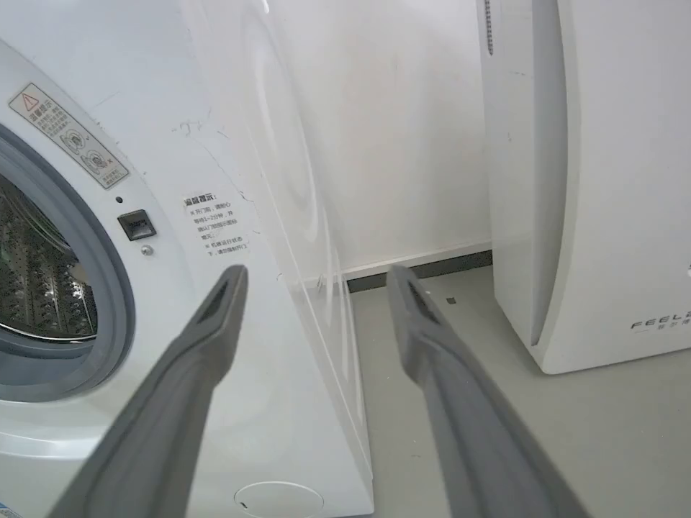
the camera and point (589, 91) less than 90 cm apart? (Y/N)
Y

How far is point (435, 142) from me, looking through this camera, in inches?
28.9 in.

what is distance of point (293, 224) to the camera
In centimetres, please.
It's roughly 35.4 cm from the lens.

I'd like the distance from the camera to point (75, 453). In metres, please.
0.386 m.

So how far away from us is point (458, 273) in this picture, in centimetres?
I'd estimate 89.1 cm.

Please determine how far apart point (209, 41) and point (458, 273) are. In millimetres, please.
Looks like 790 mm.

